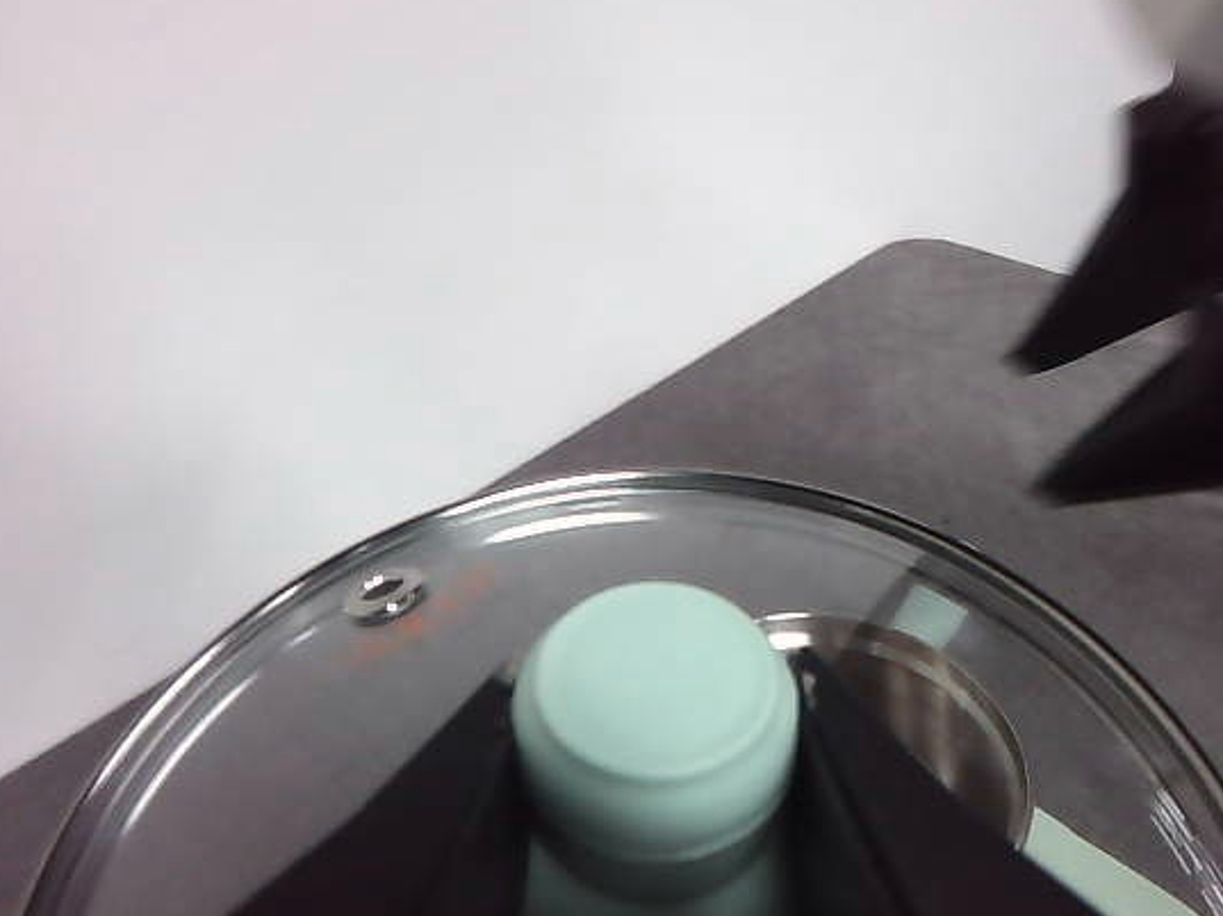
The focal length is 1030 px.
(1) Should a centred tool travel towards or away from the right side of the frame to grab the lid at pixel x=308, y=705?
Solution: away from
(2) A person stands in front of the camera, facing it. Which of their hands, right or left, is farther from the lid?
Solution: left
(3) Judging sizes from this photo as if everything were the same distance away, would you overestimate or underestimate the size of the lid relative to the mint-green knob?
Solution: underestimate
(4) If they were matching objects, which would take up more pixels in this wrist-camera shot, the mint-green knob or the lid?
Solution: the mint-green knob
